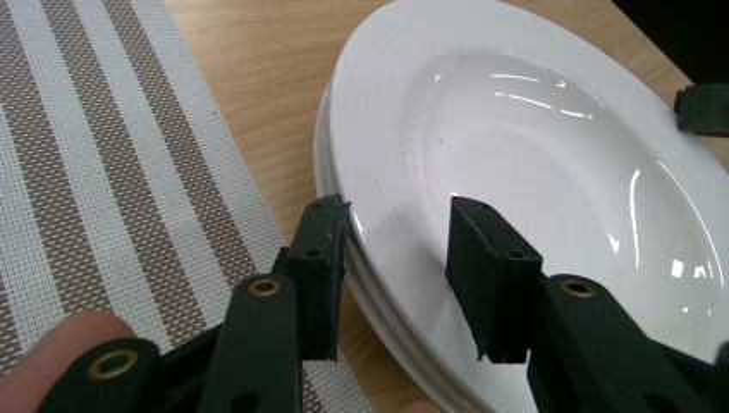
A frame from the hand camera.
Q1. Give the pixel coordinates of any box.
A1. I can't tell, because I don't see any box.

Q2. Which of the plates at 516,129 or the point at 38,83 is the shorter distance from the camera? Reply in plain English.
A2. The point at 38,83 is in front.

